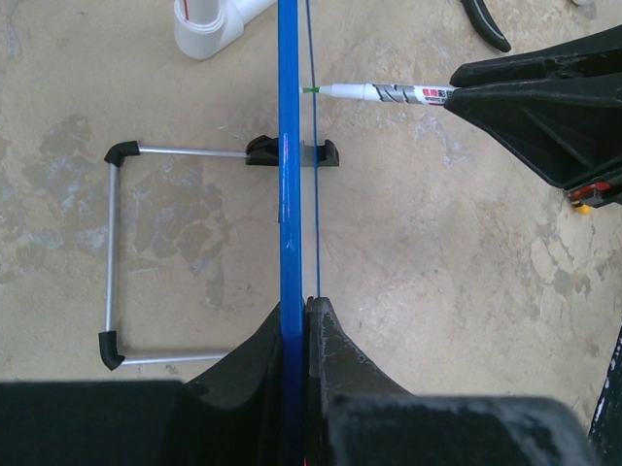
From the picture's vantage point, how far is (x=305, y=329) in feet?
0.378

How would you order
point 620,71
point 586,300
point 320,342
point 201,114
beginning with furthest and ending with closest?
point 586,300 → point 201,114 → point 620,71 → point 320,342

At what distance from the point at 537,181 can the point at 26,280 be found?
439 mm

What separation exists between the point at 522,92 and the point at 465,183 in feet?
0.633

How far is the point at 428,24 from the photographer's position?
392 millimetres

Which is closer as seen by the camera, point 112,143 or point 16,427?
point 16,427

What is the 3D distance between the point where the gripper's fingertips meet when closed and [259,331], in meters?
0.036

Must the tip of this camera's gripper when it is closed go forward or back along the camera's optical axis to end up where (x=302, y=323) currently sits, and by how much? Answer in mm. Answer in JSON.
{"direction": "back", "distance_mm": 36}

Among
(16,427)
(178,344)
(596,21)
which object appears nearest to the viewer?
(16,427)

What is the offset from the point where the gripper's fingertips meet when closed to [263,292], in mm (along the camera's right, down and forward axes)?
(-34, 20, 175)

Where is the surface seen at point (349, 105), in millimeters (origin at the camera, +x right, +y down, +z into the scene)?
(34, -111, 361)

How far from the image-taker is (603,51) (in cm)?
18.1

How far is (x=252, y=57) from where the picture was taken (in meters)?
0.344

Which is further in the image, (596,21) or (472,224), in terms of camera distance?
(596,21)

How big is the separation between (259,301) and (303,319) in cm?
21.3

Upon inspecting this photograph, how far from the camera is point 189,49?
0.311 metres

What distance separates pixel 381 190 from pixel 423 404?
33.3cm

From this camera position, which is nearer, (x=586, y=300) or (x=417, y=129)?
(x=417, y=129)

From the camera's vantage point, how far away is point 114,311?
296 millimetres

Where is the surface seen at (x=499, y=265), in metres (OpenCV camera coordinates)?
(0.174, 0.030, 0.378)

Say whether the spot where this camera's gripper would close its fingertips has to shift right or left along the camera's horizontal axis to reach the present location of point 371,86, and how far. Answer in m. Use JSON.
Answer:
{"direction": "right", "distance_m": 0.037}

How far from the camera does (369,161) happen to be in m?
0.359

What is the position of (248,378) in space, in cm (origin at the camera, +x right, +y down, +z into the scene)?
(-1.2, 2.8, 8.1)

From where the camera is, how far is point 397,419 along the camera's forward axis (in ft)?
0.107

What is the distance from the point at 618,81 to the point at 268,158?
0.230 m

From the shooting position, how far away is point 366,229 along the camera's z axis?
1.149 feet

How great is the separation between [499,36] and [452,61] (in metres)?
0.053
